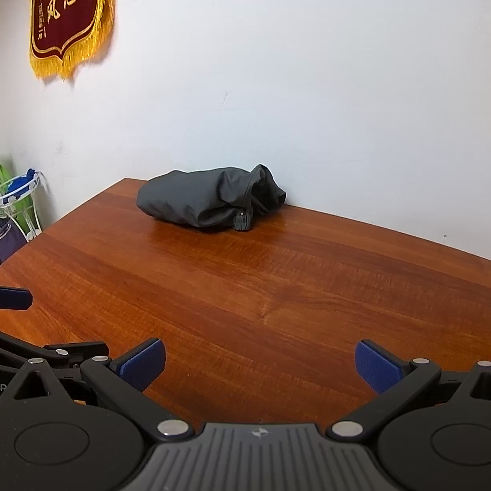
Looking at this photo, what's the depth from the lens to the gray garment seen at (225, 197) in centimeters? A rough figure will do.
59 centimeters

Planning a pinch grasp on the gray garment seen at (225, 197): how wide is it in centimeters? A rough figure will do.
12 centimeters

